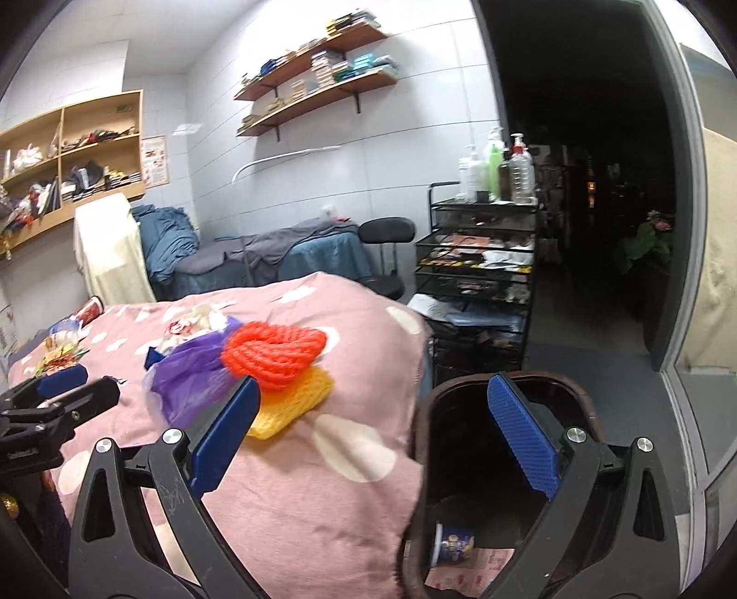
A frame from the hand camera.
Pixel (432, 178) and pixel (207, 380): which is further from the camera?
pixel (432, 178)
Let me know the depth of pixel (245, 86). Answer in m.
1.422
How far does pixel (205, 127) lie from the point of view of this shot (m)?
2.121
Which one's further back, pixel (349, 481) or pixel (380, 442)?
pixel (380, 442)
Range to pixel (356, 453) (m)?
0.193
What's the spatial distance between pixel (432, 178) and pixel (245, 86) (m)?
1.488
